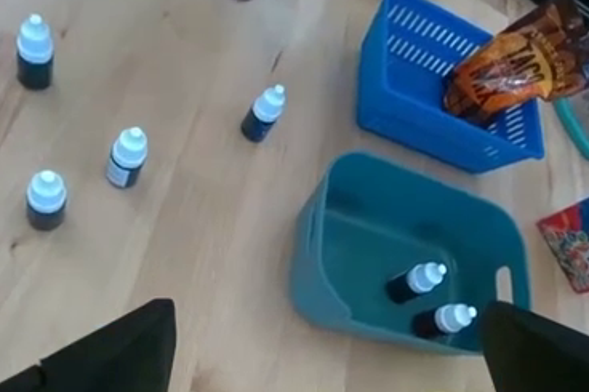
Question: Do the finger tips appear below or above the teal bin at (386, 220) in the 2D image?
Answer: Below.

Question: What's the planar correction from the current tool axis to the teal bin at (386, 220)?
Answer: Right: 61mm, then down: 65mm.

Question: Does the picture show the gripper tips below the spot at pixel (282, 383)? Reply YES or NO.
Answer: NO.

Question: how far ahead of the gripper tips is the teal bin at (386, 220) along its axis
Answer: 257mm.

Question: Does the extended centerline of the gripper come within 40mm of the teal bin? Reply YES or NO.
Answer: NO.

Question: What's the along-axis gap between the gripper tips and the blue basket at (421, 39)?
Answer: 379mm.

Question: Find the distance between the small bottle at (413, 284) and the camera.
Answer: 337mm.

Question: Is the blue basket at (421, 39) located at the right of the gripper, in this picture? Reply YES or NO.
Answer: YES.

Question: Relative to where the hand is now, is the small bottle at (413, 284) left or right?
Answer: Right.

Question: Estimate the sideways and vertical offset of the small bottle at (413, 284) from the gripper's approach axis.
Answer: Right: 72mm, then down: 92mm.

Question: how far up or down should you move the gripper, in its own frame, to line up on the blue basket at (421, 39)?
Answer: Up: 57mm.

